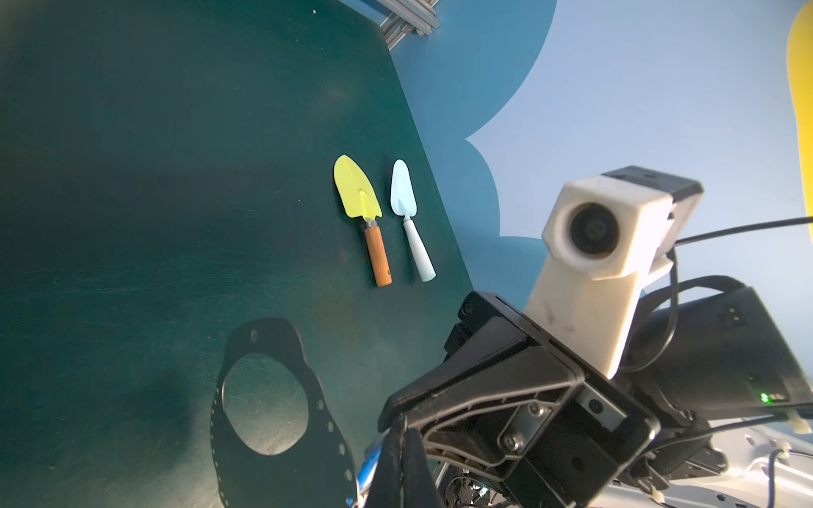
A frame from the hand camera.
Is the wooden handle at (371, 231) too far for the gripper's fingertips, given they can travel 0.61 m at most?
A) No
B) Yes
A
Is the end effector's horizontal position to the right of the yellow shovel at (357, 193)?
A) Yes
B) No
A
